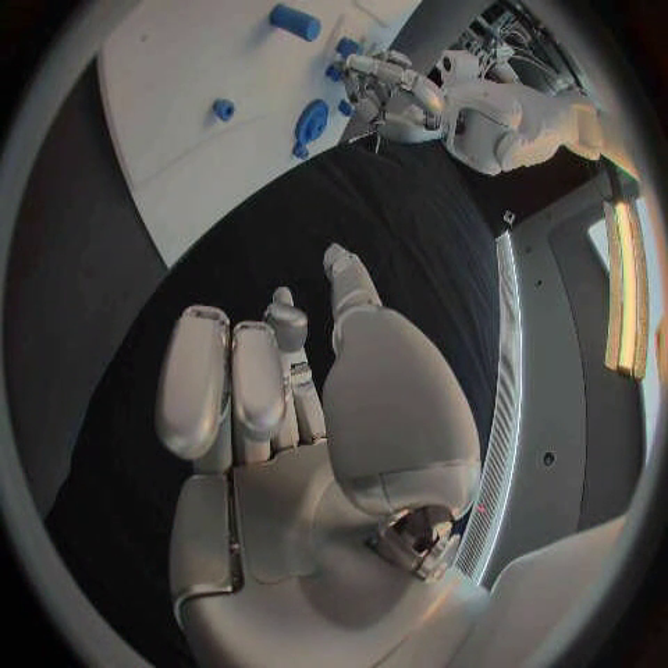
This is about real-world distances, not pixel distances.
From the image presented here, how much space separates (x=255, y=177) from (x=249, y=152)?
0.05m

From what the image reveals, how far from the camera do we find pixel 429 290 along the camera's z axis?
96.4 centimetres

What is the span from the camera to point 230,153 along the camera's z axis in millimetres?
147

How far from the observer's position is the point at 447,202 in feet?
4.72

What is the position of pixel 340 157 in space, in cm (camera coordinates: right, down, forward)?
(6.1, -77.9, 86.1)

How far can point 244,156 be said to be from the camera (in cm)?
16.7

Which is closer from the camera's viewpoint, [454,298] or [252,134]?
[252,134]

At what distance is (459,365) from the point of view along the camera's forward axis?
0.98 m

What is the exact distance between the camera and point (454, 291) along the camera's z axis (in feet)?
3.62

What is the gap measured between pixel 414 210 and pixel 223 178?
126.1 centimetres

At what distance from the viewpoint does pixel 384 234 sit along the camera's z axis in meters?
0.87

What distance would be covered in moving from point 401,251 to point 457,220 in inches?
45.22

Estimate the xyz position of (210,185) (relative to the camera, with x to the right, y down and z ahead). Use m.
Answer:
(-0.130, -0.131, 0.157)

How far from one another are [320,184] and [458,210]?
1699mm

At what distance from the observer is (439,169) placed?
1.62m

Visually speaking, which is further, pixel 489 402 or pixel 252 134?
pixel 489 402

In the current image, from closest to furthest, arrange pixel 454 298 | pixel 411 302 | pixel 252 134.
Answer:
1. pixel 252 134
2. pixel 411 302
3. pixel 454 298

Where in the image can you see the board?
(166, 85)
